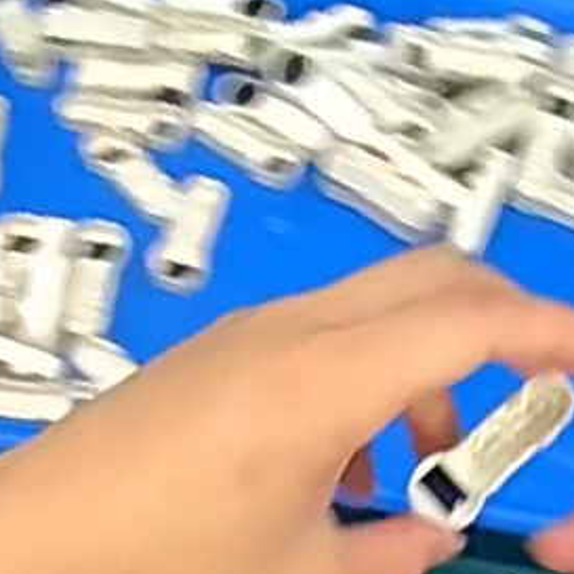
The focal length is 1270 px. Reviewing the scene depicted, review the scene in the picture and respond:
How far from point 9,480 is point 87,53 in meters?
0.302

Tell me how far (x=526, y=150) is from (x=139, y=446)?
27.7cm

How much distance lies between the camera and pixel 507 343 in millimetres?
284

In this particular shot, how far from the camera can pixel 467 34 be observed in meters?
0.546

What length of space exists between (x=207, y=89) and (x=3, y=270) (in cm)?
11.7

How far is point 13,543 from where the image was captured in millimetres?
267

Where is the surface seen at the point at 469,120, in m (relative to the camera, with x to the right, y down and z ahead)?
(0.072, -0.065, 0.515)

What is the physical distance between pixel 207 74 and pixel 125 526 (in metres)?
0.301

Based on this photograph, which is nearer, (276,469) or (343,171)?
(276,469)

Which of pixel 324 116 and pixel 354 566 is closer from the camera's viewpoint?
pixel 354 566

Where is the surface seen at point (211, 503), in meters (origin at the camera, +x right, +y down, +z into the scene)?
(-0.016, 0.046, 0.266)

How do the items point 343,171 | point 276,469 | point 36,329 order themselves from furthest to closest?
point 343,171, point 36,329, point 276,469

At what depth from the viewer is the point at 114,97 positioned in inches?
20.78

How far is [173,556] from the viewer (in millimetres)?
265

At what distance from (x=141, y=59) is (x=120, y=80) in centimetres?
1.7

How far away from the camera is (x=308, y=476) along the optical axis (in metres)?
0.271

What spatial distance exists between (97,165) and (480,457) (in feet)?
0.798

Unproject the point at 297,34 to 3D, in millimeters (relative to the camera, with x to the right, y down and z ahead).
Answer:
(4, -105, 544)

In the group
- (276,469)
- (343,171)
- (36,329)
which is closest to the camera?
(276,469)

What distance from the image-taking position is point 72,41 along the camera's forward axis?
0.546 metres

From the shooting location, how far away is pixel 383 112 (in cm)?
51.7

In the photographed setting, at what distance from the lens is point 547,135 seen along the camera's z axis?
1.676 ft

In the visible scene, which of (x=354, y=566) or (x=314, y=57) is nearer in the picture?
(x=354, y=566)
